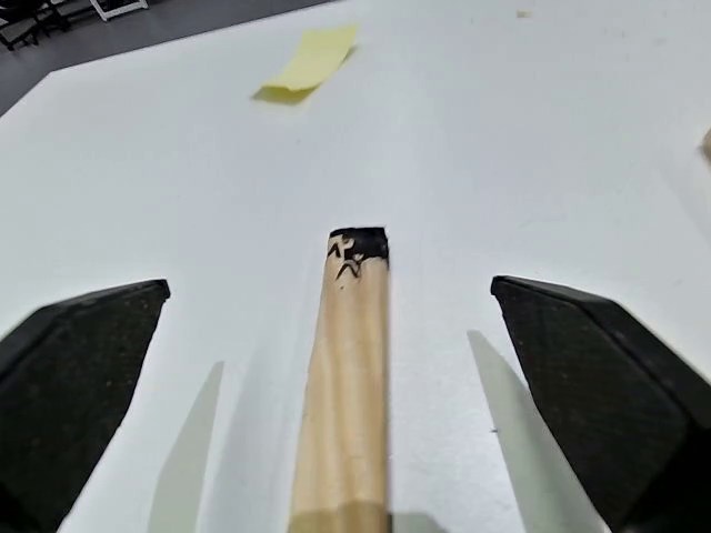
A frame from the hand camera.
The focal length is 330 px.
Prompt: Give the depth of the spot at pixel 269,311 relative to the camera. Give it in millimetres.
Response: Roughly 145mm.

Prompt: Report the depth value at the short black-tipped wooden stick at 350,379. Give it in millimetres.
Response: Close to 111mm.

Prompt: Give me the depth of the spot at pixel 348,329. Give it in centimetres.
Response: 12.1cm, roughly.

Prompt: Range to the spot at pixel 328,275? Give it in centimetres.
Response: 13.8cm or so.

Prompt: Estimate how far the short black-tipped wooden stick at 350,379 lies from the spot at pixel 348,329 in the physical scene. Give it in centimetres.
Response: About 1.8cm apart.

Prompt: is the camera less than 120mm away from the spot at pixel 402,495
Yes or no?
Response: Yes

